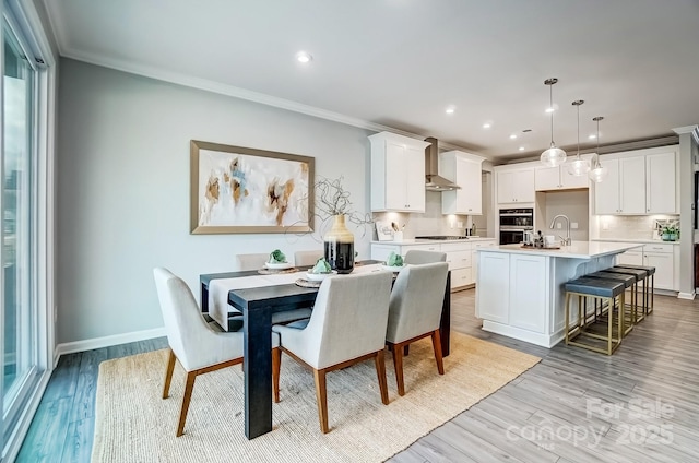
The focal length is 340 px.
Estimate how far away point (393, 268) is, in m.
2.69
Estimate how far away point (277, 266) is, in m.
2.82
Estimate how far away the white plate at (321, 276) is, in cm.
228.7
